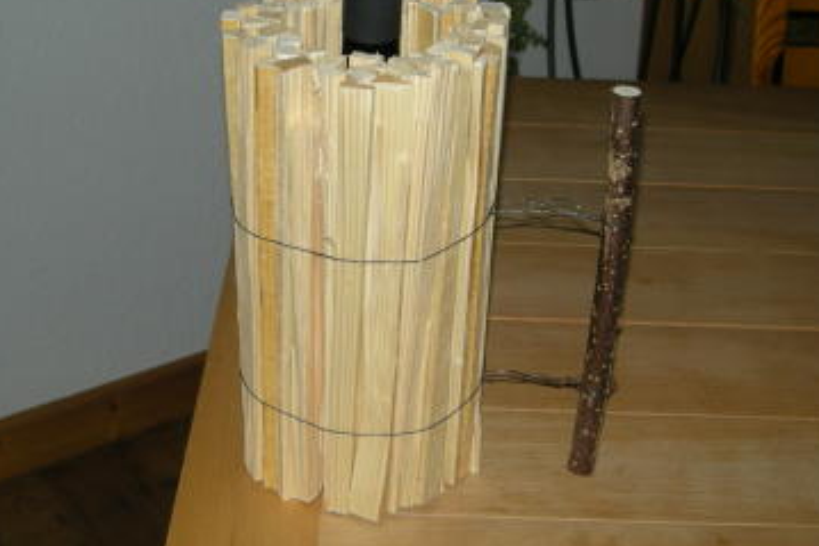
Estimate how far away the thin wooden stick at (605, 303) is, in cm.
77.7
